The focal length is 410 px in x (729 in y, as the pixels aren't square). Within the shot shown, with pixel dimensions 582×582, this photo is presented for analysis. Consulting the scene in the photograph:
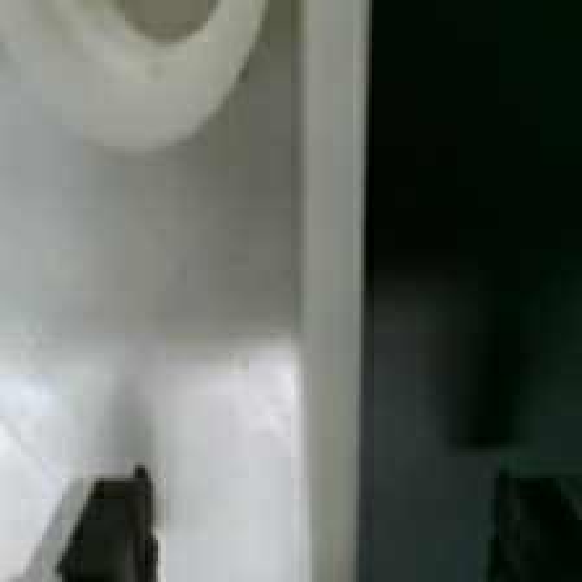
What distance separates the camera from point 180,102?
0.070m

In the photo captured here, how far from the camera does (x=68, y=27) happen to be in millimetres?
66

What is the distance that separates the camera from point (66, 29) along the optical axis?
6.6 centimetres

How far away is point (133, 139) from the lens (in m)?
0.070

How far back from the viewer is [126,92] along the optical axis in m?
0.068

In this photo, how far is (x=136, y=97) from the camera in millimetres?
69

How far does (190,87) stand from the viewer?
0.070 m
